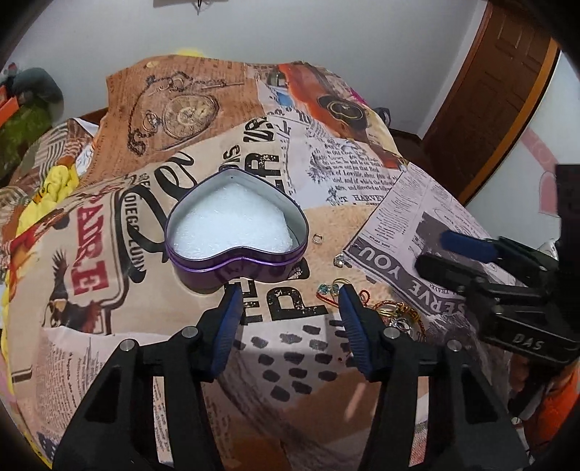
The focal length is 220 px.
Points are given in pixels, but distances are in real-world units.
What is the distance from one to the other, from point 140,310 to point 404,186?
345mm

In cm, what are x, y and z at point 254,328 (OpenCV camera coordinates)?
(-2.3, 6.1, 13.3)

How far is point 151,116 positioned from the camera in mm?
357

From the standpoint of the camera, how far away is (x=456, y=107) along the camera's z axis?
130.0 centimetres

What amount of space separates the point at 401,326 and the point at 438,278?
0.174 ft

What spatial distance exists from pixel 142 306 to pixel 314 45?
1518 millimetres

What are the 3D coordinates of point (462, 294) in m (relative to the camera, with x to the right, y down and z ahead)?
(0.104, 0.037, 0.102)

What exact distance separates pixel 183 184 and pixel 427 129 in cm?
227.9

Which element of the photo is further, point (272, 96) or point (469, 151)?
point (469, 151)

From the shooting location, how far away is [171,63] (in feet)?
1.243

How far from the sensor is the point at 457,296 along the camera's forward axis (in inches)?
6.36

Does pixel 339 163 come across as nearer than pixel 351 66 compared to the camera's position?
Yes

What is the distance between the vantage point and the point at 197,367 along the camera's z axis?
61mm

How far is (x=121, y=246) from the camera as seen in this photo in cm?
16.0

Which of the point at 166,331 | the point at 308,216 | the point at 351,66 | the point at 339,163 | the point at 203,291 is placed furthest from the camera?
the point at 351,66

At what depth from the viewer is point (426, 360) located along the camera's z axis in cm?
5.7

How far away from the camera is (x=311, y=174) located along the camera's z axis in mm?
253

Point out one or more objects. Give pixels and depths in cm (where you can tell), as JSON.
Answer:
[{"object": "bed", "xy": [120, 260], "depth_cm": 15.5}, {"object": "small gold ring", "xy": [317, 238]}, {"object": "purple heart-shaped tin", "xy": [235, 232], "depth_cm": 15.9}]
